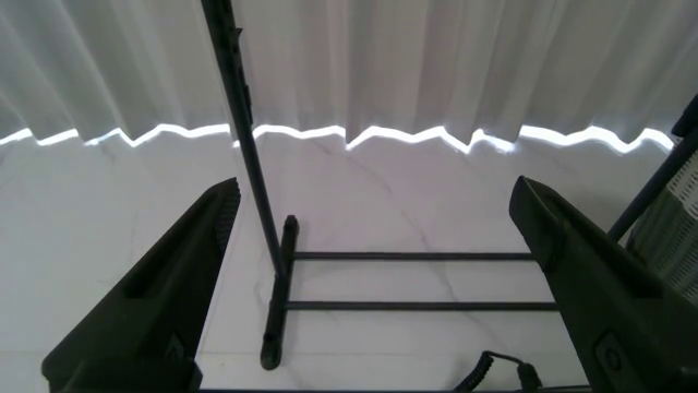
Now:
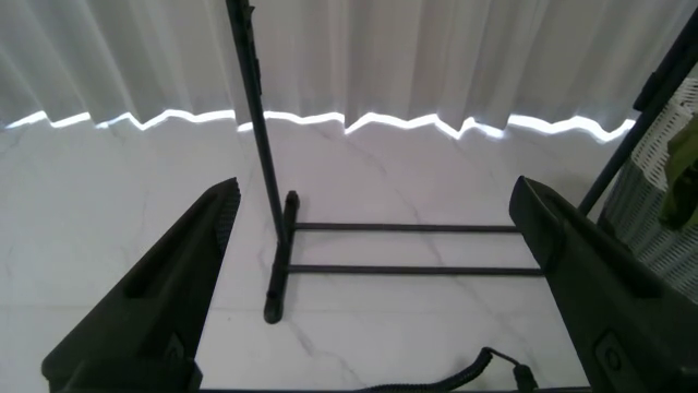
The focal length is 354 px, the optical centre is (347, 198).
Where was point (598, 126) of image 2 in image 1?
[615, 136]
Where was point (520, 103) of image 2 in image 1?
[533, 113]
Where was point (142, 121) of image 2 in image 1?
[133, 137]
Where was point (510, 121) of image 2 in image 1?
[522, 133]
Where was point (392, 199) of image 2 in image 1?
[397, 222]
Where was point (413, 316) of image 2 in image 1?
[424, 359]
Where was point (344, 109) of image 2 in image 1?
[345, 122]
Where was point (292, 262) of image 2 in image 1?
[291, 298]
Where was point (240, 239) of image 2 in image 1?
[235, 270]
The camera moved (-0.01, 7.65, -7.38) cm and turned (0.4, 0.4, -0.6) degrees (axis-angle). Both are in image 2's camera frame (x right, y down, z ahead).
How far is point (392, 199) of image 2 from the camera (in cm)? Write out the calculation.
Match in image 1: (397, 222)
Lens distortion: small
With the camera's turn undone = (397, 222) rotated by (-0.4, -0.4, 0.6) degrees = (394, 225)
Parallax in y = 225 - 199 = 26 px
Pixels from centre = 225 - 198 = 27 px
Depth = (focal length * move down - pixels from centre * move ahead) / parallax = (354 * 7.65 - 27 * (-7.38)) / 26 = (2708.1 - (-199.26)) / 26 = 2907.36 / 26 = 111.8 cm
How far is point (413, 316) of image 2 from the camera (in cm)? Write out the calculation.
Match in image 1: (424, 359)
Lens distortion: small
With the camera's turn undone = (424, 359) rotated by (-0.4, -0.4, 0.6) degrees = (420, 363)
Parallax in y = 363 - 316 = 47 px
Pixels from centre = 363 - 198 = 165 px
Depth = (focal length * move down - pixels from centre * move ahead) / parallax = (354 * 7.65 - 165 * (-7.38)) / 47 = (2708.1 - (-1217.7)) / 47 = 3925.8 / 47 = 83.5 cm
